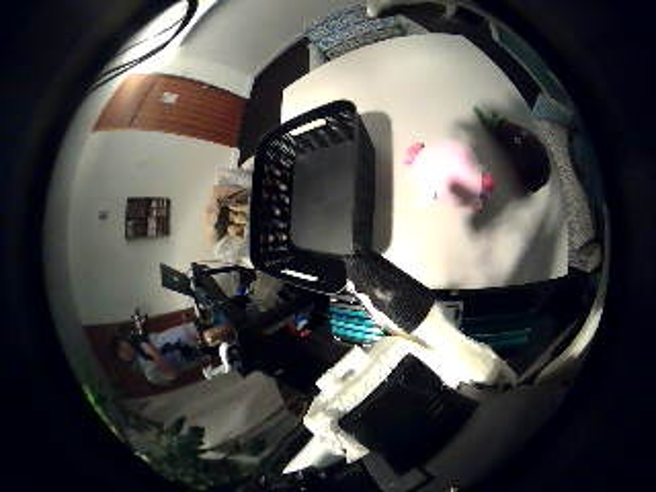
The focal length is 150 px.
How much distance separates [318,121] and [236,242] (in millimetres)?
875

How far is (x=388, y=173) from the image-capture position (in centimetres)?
31.7

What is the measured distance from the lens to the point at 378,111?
12.24 inches

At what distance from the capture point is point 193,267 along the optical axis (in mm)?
1131

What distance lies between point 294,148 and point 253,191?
0.184m

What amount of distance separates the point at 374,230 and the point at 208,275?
1.273 m

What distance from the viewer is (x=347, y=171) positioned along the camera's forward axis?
14.55 inches

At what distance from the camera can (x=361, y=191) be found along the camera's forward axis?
246mm

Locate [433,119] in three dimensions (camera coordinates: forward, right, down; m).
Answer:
(0.240, 0.250, -0.278)

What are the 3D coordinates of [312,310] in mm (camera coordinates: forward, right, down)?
(1143, -88, 536)

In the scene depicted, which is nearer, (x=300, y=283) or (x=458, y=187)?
(x=458, y=187)

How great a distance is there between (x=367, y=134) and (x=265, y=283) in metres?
1.224

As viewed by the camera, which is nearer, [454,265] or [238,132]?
[454,265]

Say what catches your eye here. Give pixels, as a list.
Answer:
- white tabletop [482,247]
- black mesh container [308,195]

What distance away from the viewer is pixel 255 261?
1.277ft

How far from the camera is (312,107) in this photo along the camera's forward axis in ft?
1.399

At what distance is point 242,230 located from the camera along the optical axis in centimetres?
93.9

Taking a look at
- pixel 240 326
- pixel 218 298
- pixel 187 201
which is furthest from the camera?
pixel 187 201
